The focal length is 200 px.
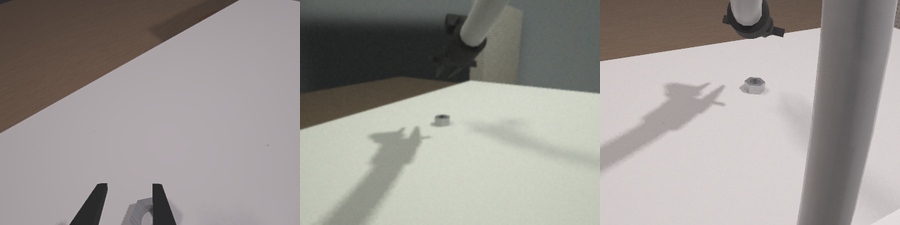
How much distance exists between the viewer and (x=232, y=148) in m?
0.263

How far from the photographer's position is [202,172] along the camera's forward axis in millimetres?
244

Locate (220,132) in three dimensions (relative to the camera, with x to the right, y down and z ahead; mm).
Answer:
(101, 29, 283)

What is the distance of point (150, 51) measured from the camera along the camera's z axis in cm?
45.3

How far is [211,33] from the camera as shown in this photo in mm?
483

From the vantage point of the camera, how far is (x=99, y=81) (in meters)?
0.394

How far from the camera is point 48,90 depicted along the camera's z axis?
5.596ft

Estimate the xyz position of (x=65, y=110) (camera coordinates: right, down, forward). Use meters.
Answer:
(-0.145, -0.003, 0.344)

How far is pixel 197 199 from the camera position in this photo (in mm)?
222

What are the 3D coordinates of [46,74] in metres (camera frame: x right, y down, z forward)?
(-0.963, -0.352, 1.876)

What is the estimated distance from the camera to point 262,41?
0.439 m

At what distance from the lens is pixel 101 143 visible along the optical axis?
0.289 m
